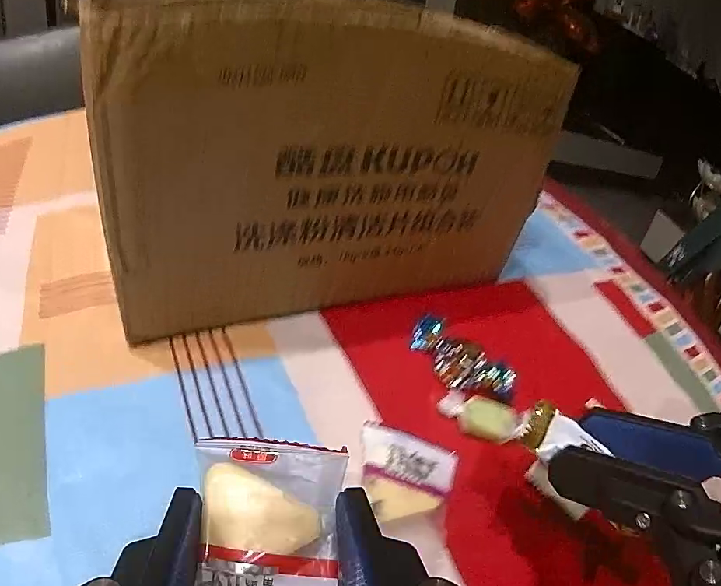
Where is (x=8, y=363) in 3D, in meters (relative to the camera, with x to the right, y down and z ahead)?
(-0.169, 0.028, 0.185)

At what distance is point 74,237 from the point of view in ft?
0.90

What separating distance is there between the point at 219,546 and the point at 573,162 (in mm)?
3014

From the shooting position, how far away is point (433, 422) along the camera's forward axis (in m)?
0.21

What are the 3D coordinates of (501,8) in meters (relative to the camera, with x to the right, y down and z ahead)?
(0.825, -1.557, 2.202)

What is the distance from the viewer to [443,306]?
0.924 feet

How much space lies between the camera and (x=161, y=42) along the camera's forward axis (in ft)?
0.43

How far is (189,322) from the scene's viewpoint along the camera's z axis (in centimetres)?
21.6

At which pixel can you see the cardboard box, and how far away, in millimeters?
(320, 179), 198 millimeters

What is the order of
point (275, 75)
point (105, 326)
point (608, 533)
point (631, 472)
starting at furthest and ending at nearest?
point (105, 326)
point (608, 533)
point (275, 75)
point (631, 472)

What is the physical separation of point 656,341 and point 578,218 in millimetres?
168

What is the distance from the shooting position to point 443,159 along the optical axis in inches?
8.68

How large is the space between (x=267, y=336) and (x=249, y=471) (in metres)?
0.12

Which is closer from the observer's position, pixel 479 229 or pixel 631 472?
pixel 631 472

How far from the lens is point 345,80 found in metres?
0.17

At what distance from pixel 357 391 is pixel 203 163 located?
121 mm

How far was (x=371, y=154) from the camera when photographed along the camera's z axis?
20.0 cm

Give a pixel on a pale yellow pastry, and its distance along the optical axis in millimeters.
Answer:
(265, 537), 106 millimeters

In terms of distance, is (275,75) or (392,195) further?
(392,195)
